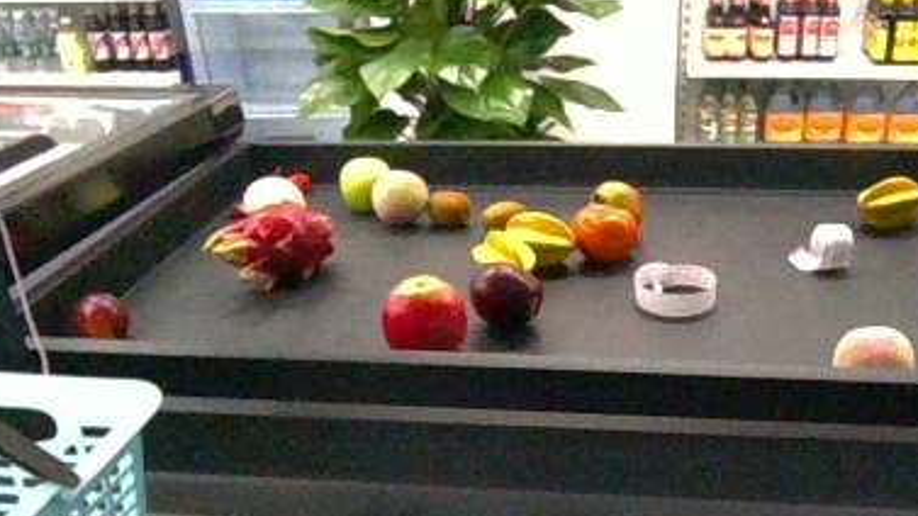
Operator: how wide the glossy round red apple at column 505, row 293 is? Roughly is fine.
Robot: 0.08 meters
